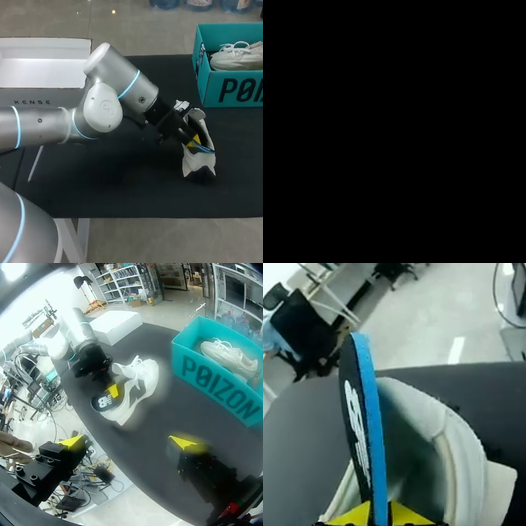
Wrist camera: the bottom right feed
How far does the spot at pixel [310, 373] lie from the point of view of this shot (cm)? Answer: 248 cm
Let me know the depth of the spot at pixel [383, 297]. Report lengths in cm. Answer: 290 cm
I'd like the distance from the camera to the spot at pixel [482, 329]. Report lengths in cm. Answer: 140 cm
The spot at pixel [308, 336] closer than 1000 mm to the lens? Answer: No
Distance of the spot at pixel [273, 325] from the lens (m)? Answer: 1.55 m
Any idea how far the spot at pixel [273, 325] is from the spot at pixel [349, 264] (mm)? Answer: 2370 mm
